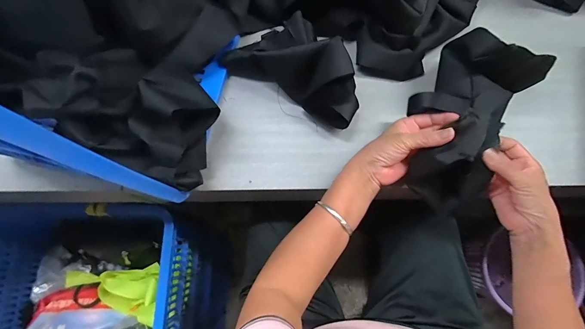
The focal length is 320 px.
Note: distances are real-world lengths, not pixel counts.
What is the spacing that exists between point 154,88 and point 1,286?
64.6 centimetres

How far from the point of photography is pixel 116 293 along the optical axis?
704mm

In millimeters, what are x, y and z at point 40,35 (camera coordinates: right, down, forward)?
(-314, -161, 394)

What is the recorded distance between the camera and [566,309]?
0.384 m

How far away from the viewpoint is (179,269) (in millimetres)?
686

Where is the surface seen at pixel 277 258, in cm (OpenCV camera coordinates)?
(-2.0, 12.1, 40.9)

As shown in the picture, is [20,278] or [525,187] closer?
[525,187]

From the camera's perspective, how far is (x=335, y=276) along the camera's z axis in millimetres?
1119

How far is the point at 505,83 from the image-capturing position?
43.5 cm

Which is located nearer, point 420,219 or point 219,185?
point 219,185

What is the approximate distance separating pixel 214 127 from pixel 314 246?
0.249 meters

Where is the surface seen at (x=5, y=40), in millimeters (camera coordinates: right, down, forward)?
(-339, -147, 374)

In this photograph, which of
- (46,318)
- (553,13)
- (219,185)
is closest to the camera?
(219,185)

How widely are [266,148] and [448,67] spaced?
0.958 feet

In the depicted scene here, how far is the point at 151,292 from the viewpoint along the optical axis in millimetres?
600

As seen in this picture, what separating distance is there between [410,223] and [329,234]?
23.2 centimetres

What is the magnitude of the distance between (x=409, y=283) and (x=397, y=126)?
0.288 metres

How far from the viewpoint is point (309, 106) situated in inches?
19.18

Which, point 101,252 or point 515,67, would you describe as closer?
point 515,67

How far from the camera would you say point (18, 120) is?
0.193m

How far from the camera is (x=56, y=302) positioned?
73.3 centimetres

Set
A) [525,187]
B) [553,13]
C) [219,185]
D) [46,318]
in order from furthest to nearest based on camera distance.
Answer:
1. [46,318]
2. [553,13]
3. [219,185]
4. [525,187]

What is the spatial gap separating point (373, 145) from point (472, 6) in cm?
31.3
